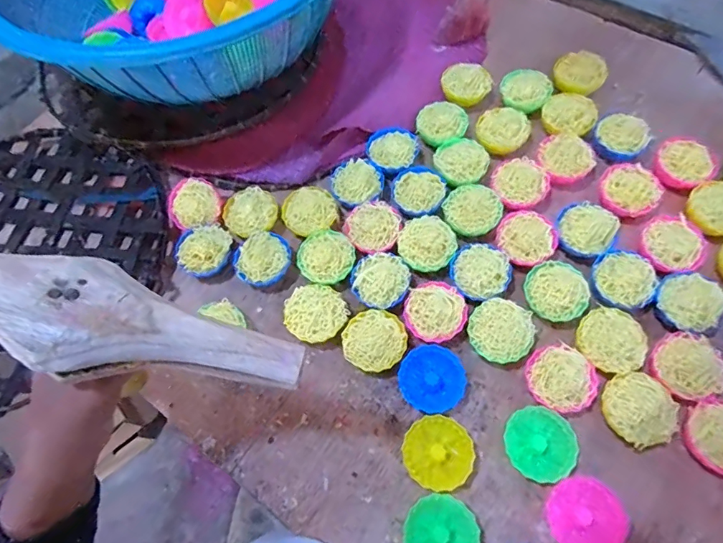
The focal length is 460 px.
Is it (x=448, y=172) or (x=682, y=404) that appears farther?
(x=448, y=172)

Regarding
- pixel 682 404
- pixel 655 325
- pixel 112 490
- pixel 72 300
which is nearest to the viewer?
pixel 72 300

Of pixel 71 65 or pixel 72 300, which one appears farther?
pixel 71 65

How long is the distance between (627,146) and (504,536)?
42.1cm

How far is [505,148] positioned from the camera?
53.1cm

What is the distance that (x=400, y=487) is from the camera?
0.42m

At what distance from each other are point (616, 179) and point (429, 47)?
305mm

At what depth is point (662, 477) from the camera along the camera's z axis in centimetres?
41.0

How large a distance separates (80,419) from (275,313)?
228 mm

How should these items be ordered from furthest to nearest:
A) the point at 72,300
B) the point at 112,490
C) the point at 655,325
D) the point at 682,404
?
the point at 112,490 > the point at 655,325 > the point at 682,404 > the point at 72,300

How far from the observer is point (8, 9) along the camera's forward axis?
0.56 meters

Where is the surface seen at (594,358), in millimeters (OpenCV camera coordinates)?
(217, 81, 427)

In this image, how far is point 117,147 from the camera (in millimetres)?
568

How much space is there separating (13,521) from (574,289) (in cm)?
47.6

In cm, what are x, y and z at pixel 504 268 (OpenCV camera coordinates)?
(14.4, -0.3, 46.1)

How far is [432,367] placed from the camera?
444 millimetres

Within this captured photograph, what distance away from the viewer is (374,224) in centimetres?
49.3

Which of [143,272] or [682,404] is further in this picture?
[143,272]

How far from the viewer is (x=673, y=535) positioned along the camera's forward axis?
39.0cm

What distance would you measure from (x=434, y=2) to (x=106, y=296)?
1.943ft

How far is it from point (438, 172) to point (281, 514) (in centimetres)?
38.4

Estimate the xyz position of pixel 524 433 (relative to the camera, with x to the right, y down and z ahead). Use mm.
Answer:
(147, 146, 413)

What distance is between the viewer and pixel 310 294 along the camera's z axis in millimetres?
465
